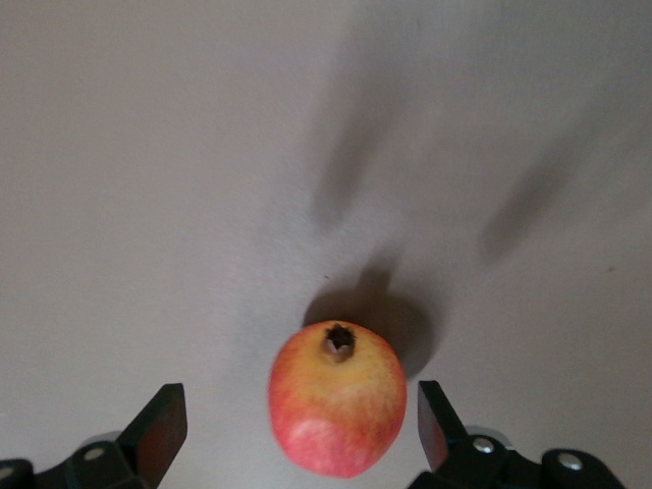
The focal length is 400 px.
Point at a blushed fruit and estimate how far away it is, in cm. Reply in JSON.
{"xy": [338, 391], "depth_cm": 17.8}
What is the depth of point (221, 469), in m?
0.32
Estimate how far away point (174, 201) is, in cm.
22.6
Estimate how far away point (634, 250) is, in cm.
17.8
